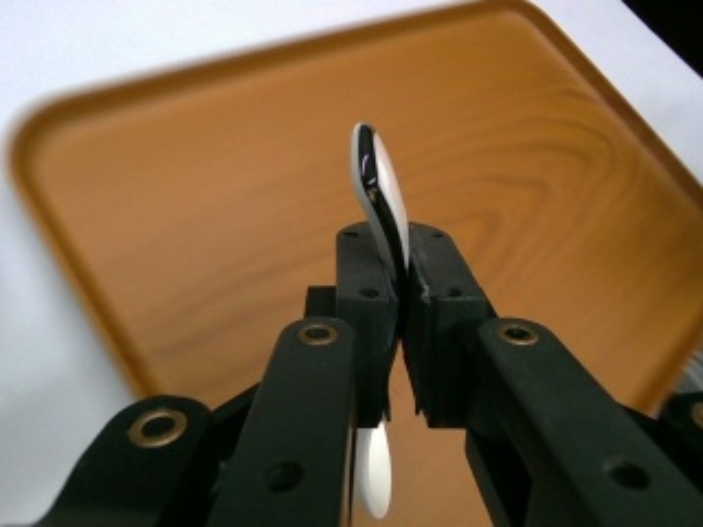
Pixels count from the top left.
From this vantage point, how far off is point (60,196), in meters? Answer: 0.186 m.
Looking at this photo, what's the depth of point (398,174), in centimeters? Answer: 25.3 cm.
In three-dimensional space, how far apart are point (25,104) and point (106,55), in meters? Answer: 0.045 m.
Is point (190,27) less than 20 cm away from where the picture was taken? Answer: No.
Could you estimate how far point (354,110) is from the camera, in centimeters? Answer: 26.1 cm.
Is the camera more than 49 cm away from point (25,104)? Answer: No.
